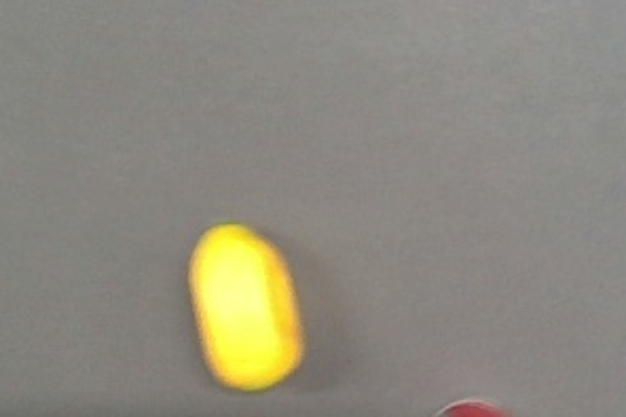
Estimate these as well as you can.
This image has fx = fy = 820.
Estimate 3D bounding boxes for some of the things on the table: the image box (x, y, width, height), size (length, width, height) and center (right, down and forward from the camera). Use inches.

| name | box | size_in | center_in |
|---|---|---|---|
| yellow capsule-shaped object | [190, 224, 115, 168] | [3.1, 1.8, 2.2] | [-1.3, 1.8, 16.1] |

